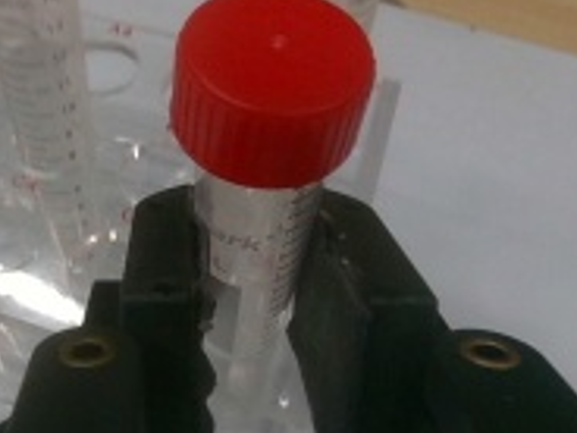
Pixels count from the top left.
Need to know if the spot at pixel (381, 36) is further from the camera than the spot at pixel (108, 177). Yes.
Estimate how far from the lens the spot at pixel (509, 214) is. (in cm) About 23.1 cm.
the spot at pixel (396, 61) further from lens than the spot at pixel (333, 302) Yes.
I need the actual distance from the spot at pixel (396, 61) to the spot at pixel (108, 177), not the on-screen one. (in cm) About 16.1 cm.
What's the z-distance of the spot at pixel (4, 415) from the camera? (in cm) About 17.1 cm.
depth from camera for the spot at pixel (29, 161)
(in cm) About 13.1 cm.
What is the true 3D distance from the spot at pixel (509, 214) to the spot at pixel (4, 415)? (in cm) About 16.5 cm.
